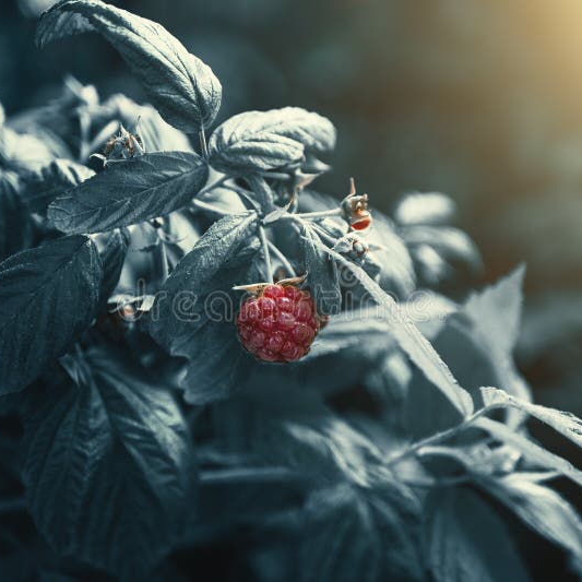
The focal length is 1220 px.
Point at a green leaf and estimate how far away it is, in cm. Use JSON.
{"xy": [109, 466], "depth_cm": 28.5}
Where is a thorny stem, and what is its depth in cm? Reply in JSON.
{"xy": [438, 436], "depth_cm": 30.0}
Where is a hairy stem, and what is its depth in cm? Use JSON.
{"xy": [266, 256], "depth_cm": 26.2}
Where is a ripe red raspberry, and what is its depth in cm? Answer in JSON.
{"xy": [278, 323], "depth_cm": 25.9}
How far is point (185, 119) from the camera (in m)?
0.27
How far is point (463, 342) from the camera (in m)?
0.34
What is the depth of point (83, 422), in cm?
28.6
